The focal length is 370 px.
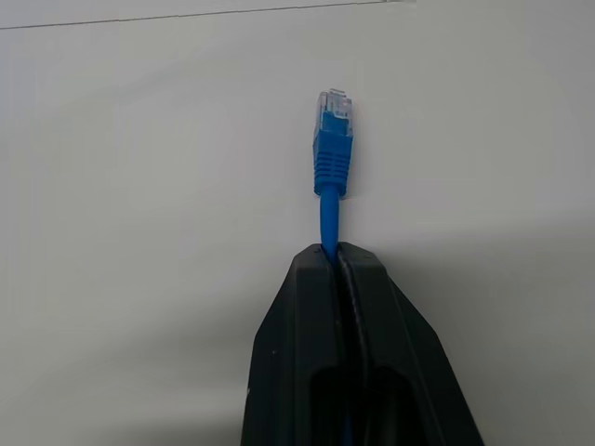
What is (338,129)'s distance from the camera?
0.364 feet

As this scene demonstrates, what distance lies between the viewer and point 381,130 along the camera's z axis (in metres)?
0.12

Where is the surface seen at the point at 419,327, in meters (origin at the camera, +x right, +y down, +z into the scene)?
(0.023, 0.019, 0.067)

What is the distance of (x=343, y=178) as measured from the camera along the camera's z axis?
10.4cm

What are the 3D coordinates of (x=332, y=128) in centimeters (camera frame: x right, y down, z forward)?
(1.2, -2.8, 11.0)

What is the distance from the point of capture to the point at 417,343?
0.06 metres

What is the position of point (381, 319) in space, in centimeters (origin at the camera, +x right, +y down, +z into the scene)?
(1.5, 1.7, 6.4)

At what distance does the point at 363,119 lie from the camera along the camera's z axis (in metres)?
0.12

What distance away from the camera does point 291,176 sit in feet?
0.39

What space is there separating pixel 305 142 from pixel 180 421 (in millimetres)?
89

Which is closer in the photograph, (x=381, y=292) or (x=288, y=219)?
(x=381, y=292)

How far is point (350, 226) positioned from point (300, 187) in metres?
0.02

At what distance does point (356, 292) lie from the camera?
0.228ft

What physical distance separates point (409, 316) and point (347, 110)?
0.07 meters

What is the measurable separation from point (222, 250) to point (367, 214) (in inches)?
1.76

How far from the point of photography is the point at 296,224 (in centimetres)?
11.2

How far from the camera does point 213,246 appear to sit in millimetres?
110
